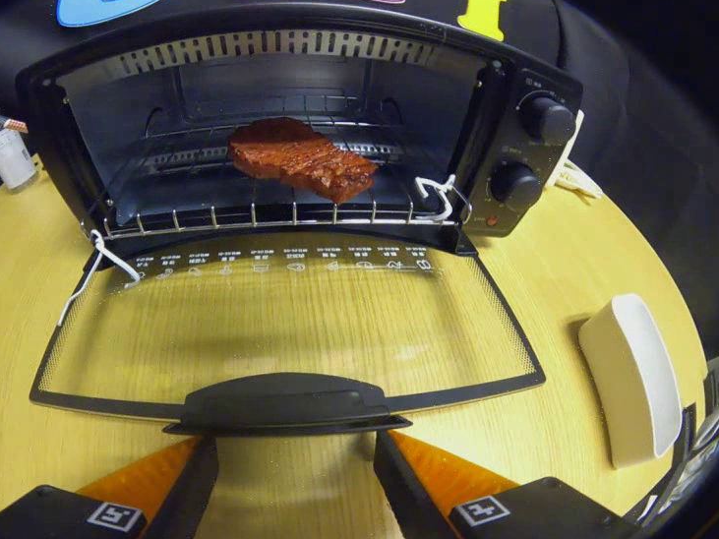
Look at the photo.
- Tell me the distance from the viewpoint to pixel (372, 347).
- 18.0 centimeters
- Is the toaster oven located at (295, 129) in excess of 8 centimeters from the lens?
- yes
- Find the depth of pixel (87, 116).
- 11.8 centimeters
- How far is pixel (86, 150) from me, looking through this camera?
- 13.0 centimeters
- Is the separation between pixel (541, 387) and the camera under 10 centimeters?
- no
